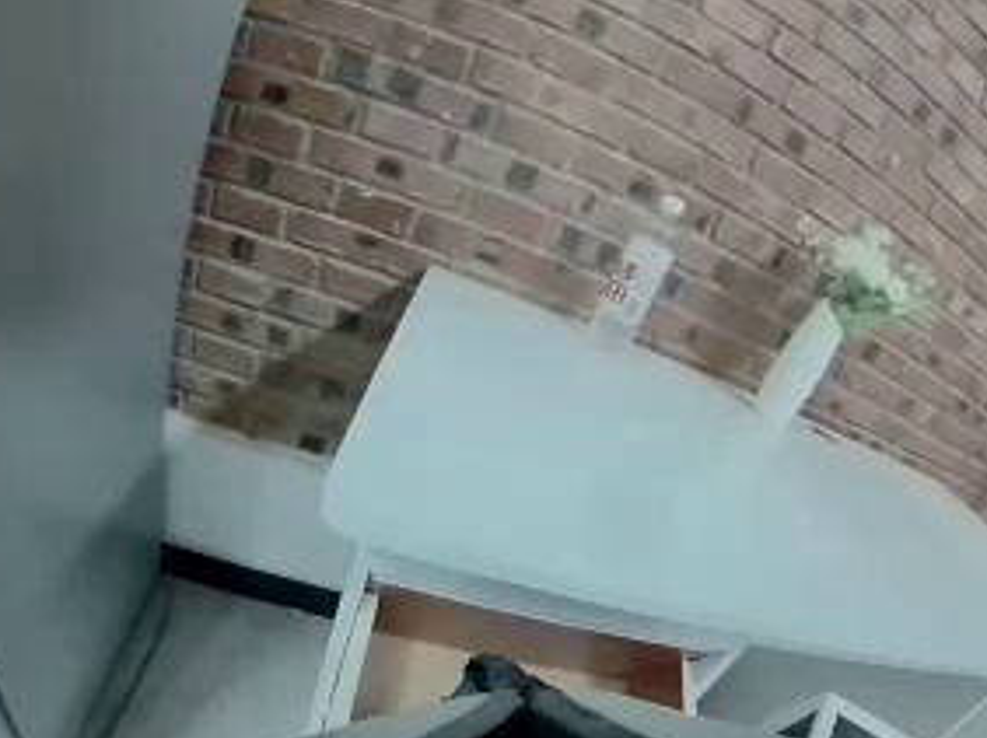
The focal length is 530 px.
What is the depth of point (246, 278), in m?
0.734
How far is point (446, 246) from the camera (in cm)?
74.4
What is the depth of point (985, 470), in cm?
107.9
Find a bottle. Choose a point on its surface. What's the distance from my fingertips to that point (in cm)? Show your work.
Where the fingertips would meet: at (549, 674), depth ~ 11.0 cm
Bottle: at (645, 257), depth ~ 65.0 cm
Ahead = object depth - fingertip depth = 65.0 - 11.0 = 54.0 cm
Right of the fingertips ~ 16.1 cm
Down from the fingertips ~ -27.6 cm
Total distance = sqrt(ahead**2 + right**2 + down**2) = sqrt(54.0**2 + 16.1**2 + (-27.6)**2) = 62.7 cm
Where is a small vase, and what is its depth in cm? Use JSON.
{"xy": [803, 362], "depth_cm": 71.6}
